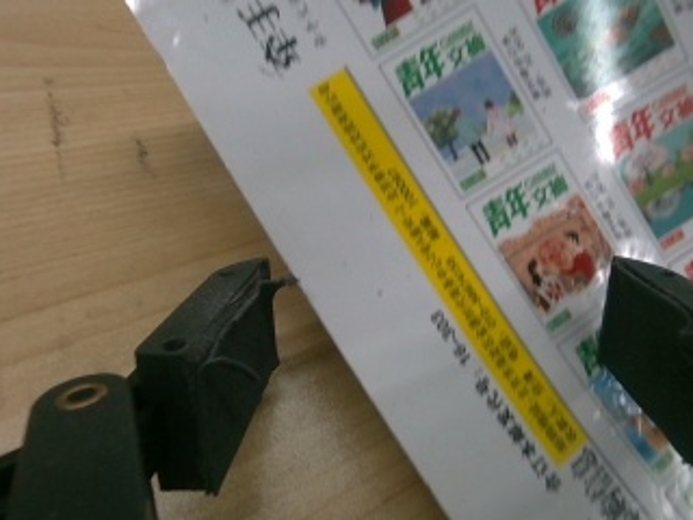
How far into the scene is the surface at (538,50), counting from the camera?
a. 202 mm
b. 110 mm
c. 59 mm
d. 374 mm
b
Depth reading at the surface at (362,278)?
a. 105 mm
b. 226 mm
a
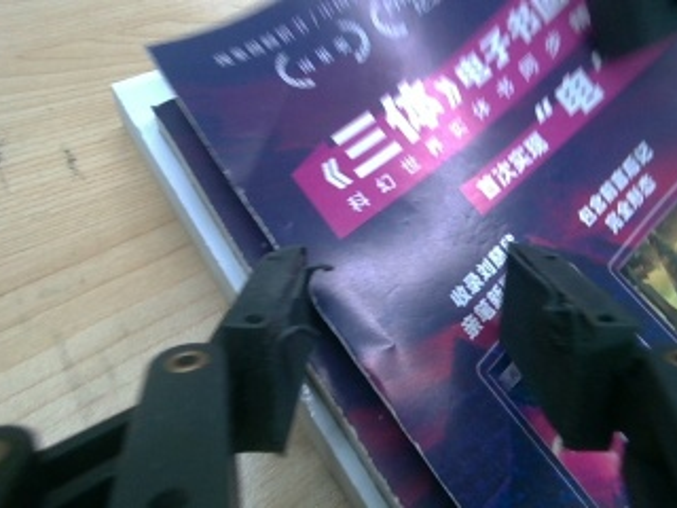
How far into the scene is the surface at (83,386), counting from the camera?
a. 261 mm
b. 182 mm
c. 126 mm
c
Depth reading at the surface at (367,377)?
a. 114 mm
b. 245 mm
a
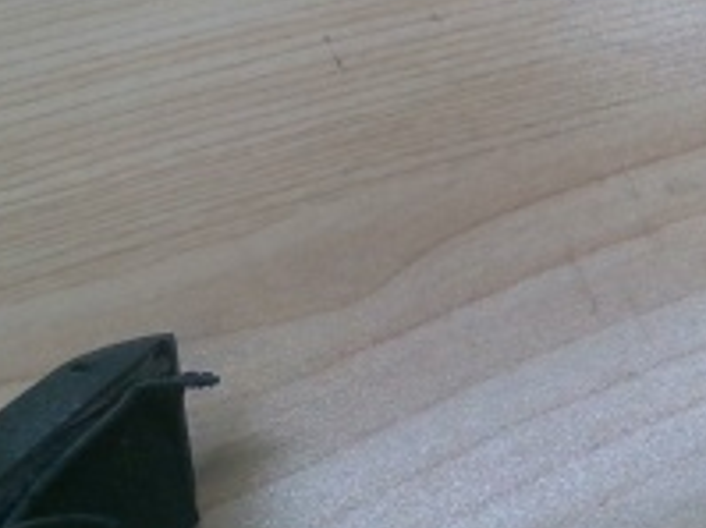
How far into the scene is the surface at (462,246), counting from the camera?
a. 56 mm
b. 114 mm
b
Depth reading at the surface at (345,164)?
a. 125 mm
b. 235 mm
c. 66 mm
a
